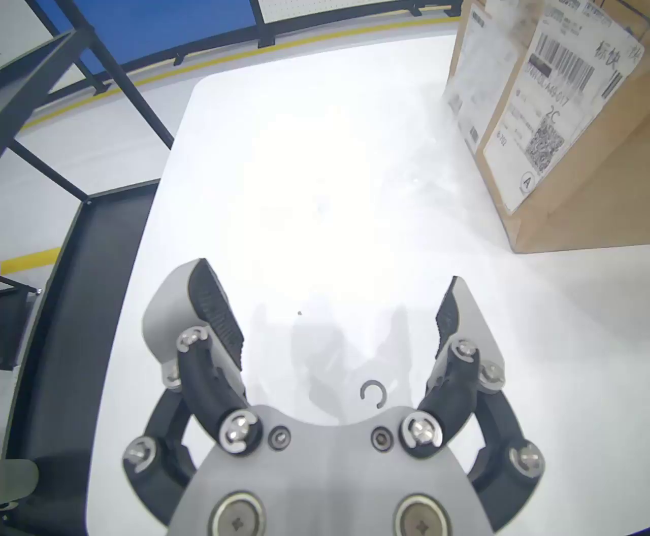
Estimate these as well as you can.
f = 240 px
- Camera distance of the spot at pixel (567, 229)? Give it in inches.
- 6.6 inches.
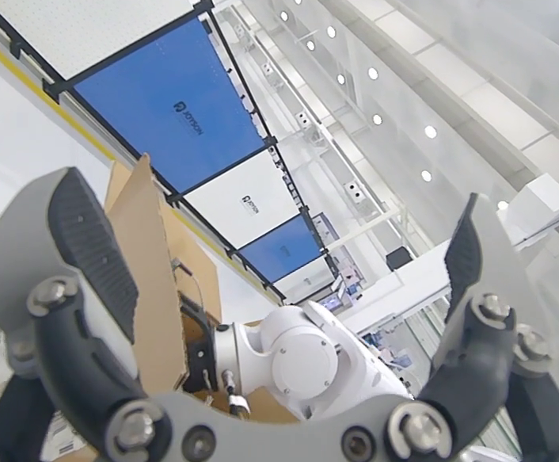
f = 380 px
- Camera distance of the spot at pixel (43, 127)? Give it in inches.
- 80.2 inches.
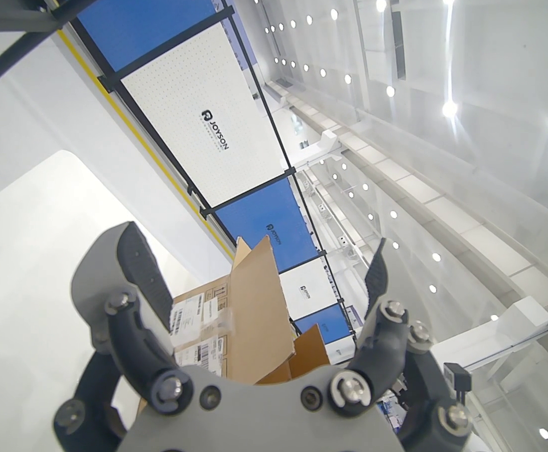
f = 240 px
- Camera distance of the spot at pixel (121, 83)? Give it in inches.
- 74.8 inches.
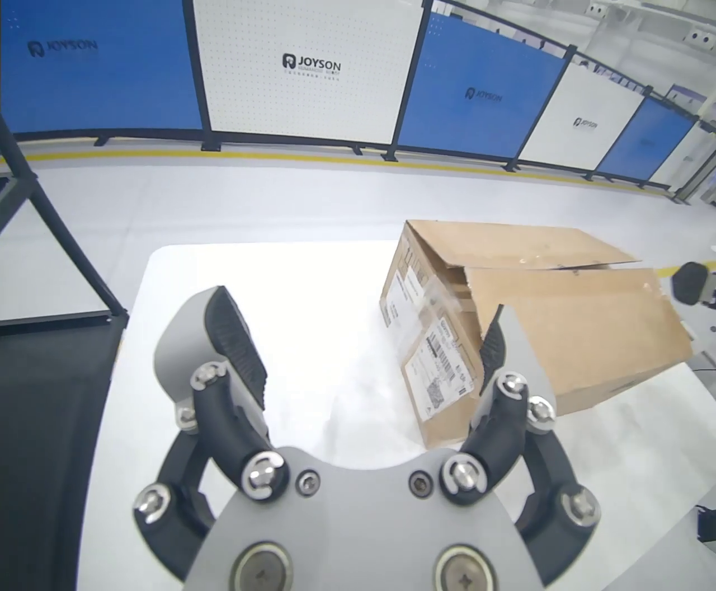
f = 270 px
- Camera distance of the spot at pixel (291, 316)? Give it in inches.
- 16.3 inches.
